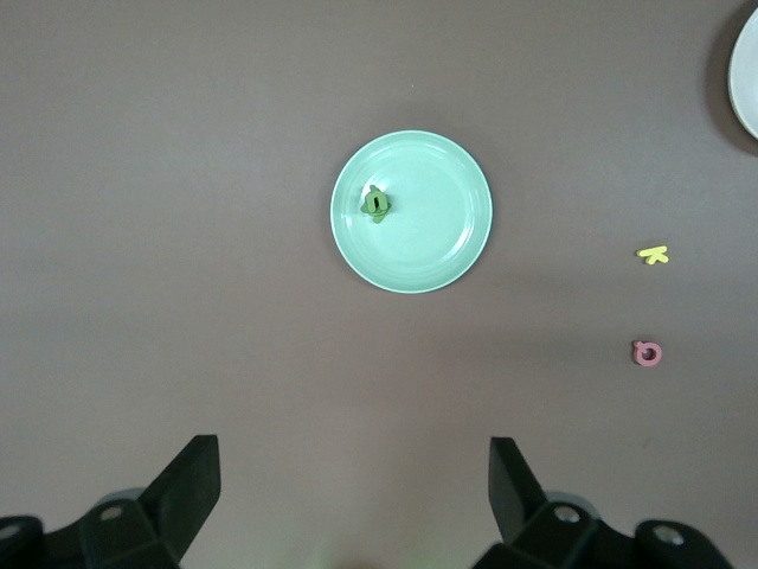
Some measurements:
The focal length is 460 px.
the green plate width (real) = 0.202 m
